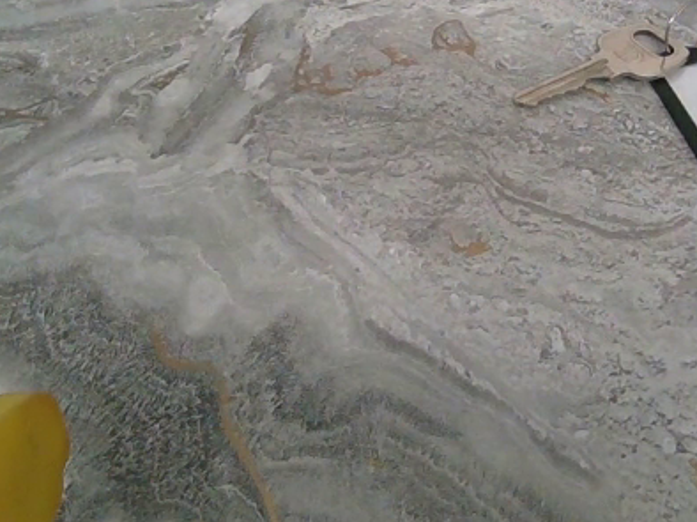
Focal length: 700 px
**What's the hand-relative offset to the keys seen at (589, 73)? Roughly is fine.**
right 2 in / up 0 in / forward 5 in

